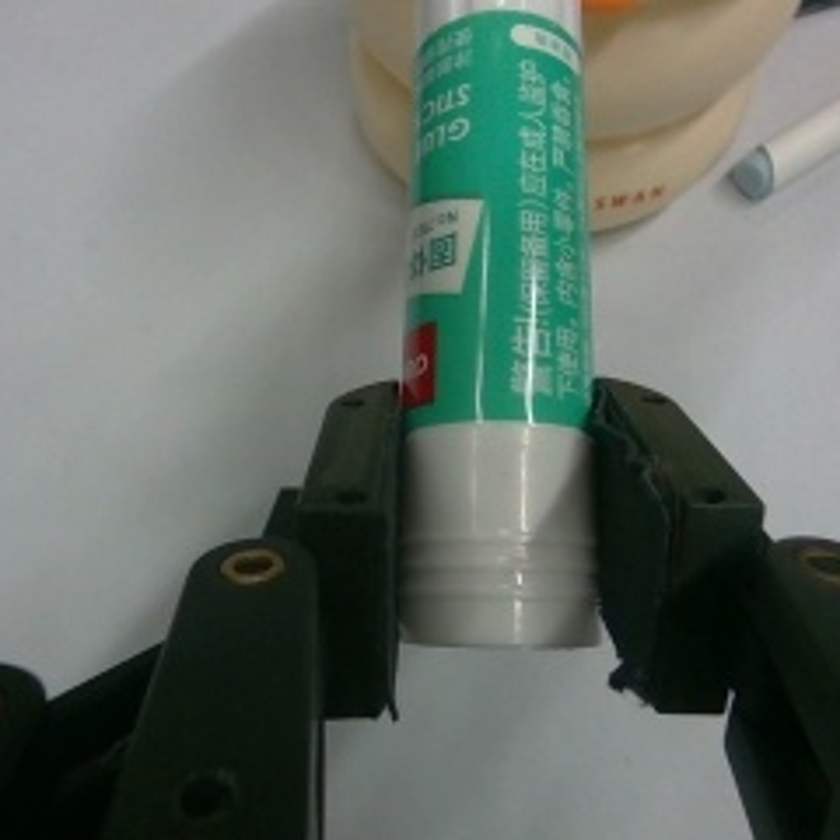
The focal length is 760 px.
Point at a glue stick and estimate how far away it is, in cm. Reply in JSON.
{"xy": [498, 589], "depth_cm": 8.8}
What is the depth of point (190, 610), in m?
0.064
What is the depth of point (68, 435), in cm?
17.8
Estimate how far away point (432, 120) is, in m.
0.107
